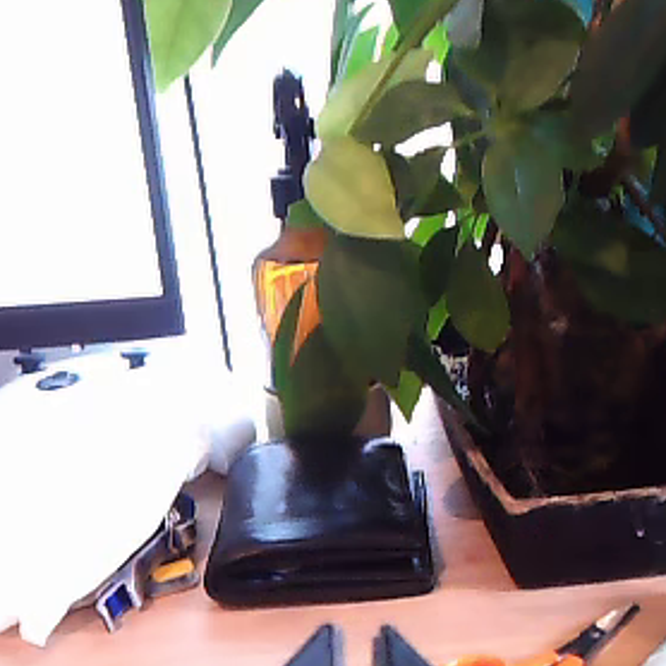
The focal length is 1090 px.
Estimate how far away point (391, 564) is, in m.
0.448
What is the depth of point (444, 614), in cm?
43.0
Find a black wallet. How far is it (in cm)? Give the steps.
Location: (327, 521)
Edges: (218, 525), (424, 514)
Size in the image = √((424 - 218)² + (525 - 514)²) = 206 px
Actual size ≈ 8.8 cm
Depth = focal length × actual size / size in the image = 1090 × 8.8 / 206 = 46.6 cm
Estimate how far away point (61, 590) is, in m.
0.443
